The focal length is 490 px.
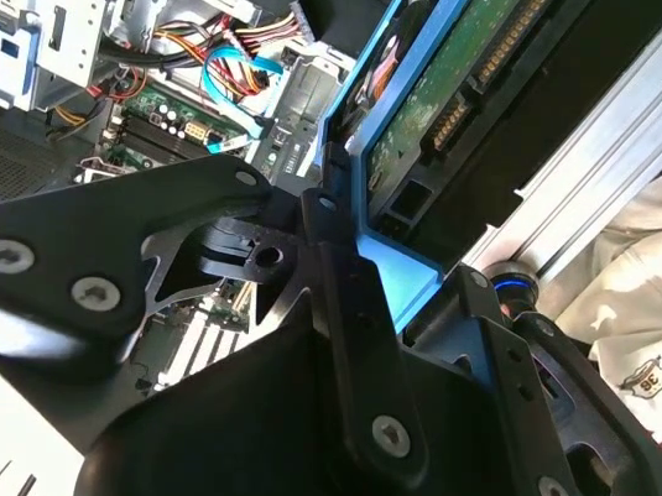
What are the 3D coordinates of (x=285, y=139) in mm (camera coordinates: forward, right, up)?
(476, -44, 106)

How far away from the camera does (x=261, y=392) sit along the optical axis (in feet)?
0.233

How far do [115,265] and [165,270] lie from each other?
2.2cm

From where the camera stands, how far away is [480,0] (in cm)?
12.1

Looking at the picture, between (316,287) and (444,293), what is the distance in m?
0.047

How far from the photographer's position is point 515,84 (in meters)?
0.109

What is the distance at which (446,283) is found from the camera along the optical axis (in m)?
0.127

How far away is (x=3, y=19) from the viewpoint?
30.2 centimetres

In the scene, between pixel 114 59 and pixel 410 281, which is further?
pixel 114 59

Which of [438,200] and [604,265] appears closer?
[438,200]

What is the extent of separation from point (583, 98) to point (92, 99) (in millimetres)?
486

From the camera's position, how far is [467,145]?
4.64 inches

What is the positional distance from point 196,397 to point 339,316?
2.7 centimetres

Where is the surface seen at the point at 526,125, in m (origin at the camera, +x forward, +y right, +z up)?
(0.113, 0.046, 0.029)

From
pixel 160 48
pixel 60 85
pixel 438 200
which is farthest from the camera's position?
pixel 160 48

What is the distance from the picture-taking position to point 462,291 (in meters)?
0.119

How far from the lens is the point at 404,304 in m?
0.139

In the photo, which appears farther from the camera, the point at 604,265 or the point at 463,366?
the point at 604,265

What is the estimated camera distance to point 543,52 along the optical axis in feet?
0.341

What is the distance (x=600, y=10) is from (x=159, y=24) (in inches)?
15.65

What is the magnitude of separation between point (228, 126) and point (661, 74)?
1.348ft

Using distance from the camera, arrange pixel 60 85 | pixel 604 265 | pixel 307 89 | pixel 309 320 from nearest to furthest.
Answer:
1. pixel 309 320
2. pixel 60 85
3. pixel 307 89
4. pixel 604 265

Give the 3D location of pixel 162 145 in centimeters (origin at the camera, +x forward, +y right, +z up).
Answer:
(49.4, -17.0, 10.4)
